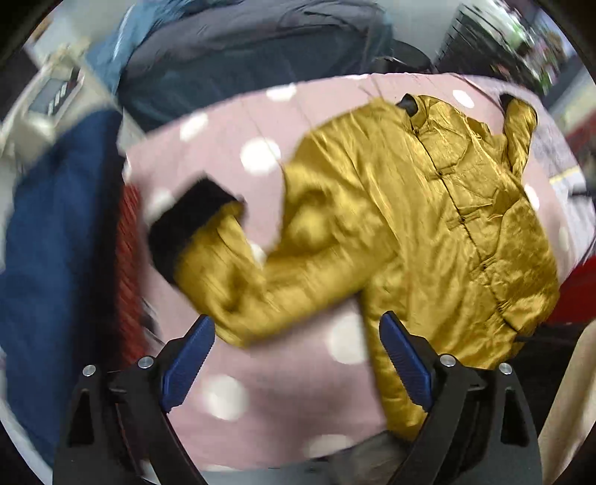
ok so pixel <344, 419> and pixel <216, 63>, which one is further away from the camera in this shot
pixel <216, 63>
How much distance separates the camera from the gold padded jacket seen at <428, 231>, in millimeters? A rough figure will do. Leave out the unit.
349
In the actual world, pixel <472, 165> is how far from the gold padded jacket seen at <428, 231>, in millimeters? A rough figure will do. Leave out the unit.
208
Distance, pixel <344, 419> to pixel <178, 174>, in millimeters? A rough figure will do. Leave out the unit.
552
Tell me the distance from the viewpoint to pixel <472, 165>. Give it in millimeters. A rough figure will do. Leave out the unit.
360
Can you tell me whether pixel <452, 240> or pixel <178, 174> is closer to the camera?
pixel <452, 240>
